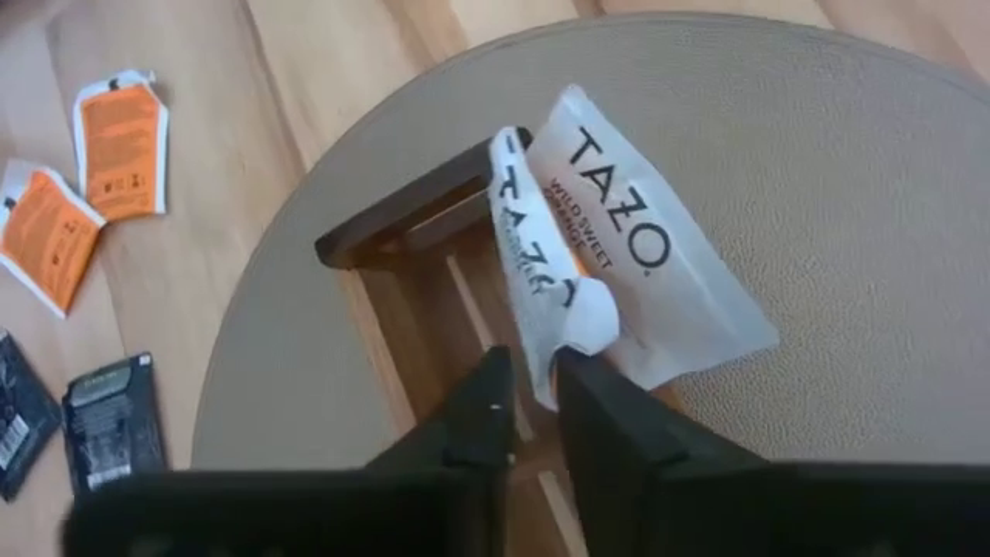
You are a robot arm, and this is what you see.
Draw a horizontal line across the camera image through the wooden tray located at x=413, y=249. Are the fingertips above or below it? below
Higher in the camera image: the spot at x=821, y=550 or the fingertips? the fingertips
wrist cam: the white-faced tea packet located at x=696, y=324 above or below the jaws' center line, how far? 1.0 cm up
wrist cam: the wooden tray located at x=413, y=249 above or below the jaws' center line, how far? 0.6 cm up
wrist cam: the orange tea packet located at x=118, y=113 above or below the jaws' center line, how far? 4.6 cm up
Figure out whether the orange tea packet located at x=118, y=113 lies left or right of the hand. left
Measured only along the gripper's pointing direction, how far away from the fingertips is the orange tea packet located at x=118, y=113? approximately 19.1 cm
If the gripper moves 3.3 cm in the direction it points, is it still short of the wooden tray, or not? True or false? true
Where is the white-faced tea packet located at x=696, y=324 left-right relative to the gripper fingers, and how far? 3.3 cm right
